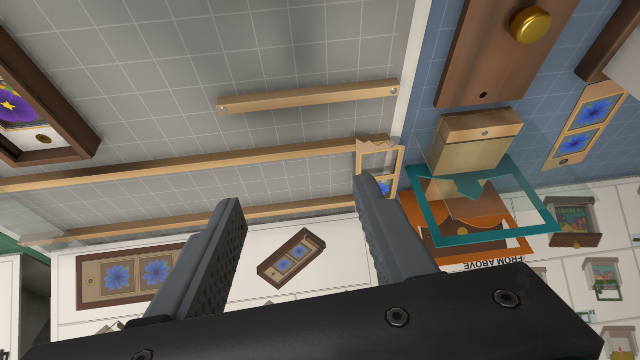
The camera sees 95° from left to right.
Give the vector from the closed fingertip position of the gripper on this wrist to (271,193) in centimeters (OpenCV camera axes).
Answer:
(-4.7, 0.4, 20.0)

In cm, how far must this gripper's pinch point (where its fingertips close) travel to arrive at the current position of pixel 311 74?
12.7

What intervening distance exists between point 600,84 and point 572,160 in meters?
0.13

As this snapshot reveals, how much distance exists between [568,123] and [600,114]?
3.2 cm

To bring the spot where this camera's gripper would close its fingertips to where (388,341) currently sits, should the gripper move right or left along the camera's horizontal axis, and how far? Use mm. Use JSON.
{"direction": "right", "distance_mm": 23}

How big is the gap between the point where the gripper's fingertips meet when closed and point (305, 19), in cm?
13.2

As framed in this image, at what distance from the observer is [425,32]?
0.22 m

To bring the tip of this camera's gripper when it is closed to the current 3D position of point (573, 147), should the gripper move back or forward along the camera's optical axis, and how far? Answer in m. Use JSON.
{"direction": "forward", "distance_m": 0.198}

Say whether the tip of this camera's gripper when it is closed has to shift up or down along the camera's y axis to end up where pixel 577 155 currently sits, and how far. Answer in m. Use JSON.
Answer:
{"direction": "up", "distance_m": 0.042}

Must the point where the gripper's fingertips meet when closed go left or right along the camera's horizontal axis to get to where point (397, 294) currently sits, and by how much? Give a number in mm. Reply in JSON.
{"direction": "right", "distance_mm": 27}

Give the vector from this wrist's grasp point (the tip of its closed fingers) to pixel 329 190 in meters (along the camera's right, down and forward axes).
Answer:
(0.023, 0.001, 0.209)

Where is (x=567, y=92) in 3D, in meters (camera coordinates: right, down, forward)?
(0.238, -0.084, 0.281)

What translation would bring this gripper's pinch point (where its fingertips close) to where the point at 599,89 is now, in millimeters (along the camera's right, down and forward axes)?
(280, -99, 130)

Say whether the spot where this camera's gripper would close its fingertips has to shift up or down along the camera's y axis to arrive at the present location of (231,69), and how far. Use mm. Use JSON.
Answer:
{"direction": "up", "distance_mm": 96}

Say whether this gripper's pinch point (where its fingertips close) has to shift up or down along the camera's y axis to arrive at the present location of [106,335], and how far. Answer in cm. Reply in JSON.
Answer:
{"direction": "down", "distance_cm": 2.2}

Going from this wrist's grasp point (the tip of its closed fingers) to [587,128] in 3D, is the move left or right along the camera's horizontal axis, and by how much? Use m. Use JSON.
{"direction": "right", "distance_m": 0.307}

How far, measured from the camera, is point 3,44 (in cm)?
18.3

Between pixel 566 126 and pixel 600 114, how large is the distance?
0.106 feet

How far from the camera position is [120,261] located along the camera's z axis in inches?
15.10

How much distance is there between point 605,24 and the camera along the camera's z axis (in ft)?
0.76
